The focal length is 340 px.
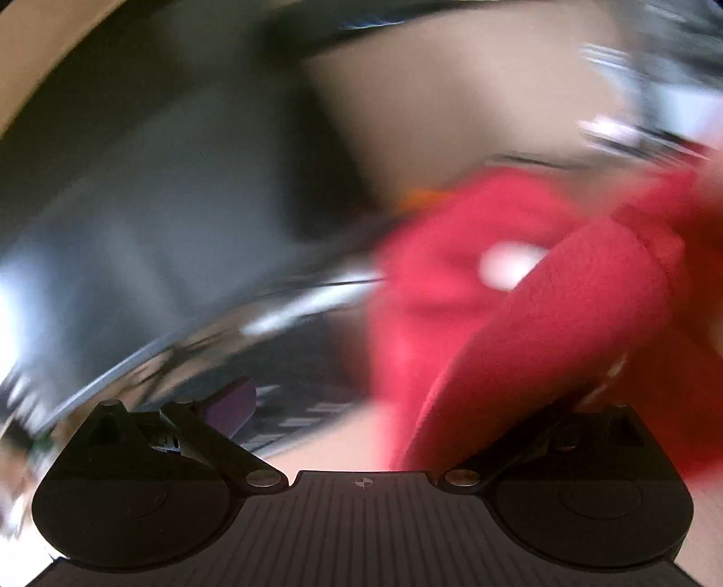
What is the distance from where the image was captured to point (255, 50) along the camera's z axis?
0.242 m

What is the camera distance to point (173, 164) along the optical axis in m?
0.275

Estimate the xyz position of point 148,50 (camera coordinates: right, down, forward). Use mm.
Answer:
(-214, -254, 225)

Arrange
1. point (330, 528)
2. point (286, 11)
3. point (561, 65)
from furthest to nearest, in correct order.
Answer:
point (561, 65)
point (286, 11)
point (330, 528)

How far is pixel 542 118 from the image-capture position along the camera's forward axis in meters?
0.365

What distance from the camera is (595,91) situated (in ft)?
1.099

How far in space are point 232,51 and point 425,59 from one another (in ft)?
0.732

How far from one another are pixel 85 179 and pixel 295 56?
0.257 m

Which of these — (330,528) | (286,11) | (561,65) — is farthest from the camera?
(561,65)

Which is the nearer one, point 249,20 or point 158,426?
point 158,426

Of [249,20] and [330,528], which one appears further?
[249,20]

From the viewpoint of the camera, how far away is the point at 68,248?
286mm

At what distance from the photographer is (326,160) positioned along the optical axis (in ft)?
0.967

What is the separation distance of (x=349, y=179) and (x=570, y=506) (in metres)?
0.302

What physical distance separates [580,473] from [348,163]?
0.298 metres

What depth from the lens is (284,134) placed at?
0.925 feet

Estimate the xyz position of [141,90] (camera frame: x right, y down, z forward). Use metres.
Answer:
(-0.219, -0.211, 0.242)

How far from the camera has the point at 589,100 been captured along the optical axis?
13.54 inches

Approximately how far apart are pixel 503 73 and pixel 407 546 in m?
0.474

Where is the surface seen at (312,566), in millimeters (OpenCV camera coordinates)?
(-7, 40, 40)

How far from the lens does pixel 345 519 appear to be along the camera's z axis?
0.166 feet

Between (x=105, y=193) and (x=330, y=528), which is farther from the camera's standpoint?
(x=105, y=193)

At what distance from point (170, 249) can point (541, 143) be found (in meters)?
0.464
